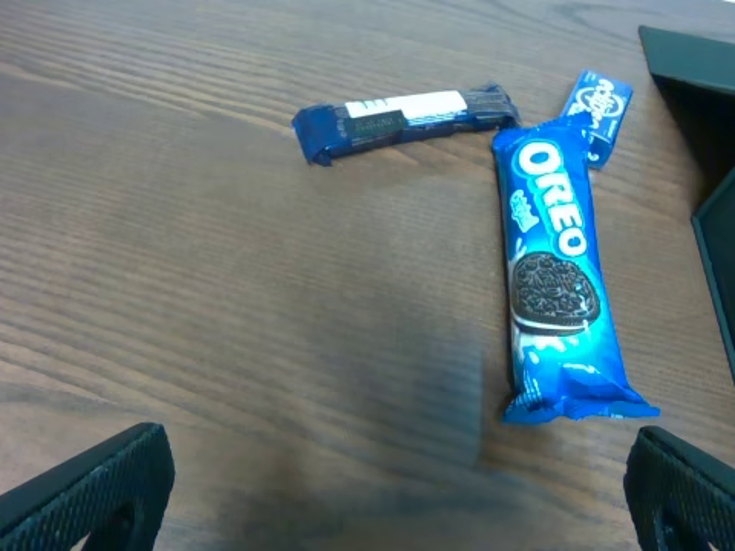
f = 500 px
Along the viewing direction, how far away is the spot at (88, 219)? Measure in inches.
Its depth is about 10.3in.
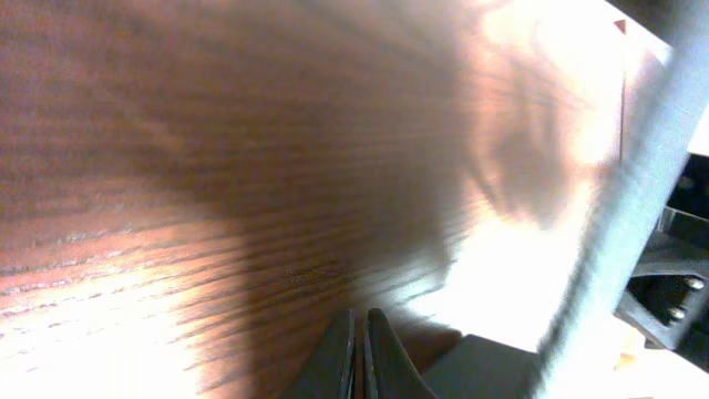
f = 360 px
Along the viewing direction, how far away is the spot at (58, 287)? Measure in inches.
Its depth is about 4.1in.
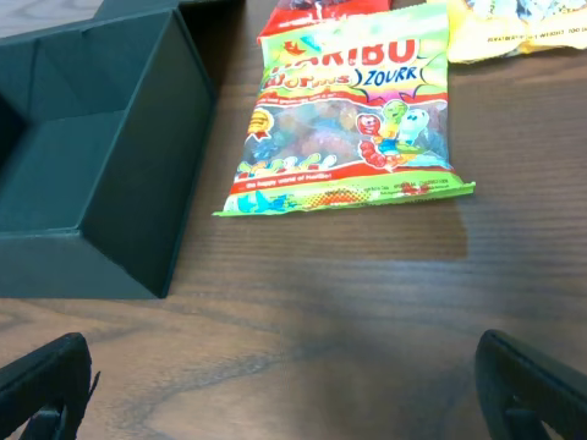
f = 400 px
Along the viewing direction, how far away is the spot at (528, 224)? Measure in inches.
Its depth is about 8.4in.
